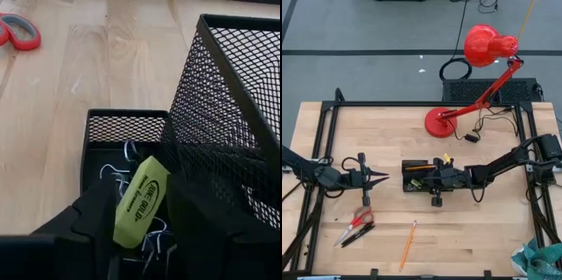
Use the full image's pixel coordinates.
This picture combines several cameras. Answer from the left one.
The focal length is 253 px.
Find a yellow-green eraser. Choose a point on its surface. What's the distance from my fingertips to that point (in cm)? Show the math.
Where the fingertips would meet: at (139, 183), depth ≈ 10.9 cm
Yellow-green eraser: at (139, 201), depth ≈ 13.7 cm
Ahead = object depth - fingertip depth = 13.7 - 10.9 = 2.8 cm
Right of the fingertips ≈ 0.3 cm
Down from the fingertips ≈ 1.5 cm
Straight-line distance = sqrt(ahead^2 + right^2 + down^2) = sqrt(2.8^2 + 0.3^2 + 1.5^2) = 3.2 cm
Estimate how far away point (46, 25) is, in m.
0.291
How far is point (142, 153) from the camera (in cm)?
17.9
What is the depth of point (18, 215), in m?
0.148
